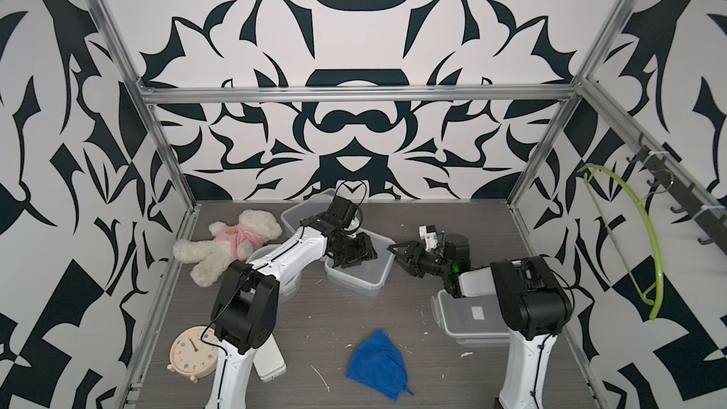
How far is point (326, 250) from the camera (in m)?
0.72
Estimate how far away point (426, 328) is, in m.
0.93
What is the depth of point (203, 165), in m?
1.15
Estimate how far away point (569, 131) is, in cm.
101.2
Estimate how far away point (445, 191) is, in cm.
125.0
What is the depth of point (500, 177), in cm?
119.9
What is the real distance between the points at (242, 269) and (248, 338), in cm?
11.1
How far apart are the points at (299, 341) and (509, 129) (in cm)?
89.4
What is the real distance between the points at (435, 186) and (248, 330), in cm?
92.0
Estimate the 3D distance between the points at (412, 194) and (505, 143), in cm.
34.2
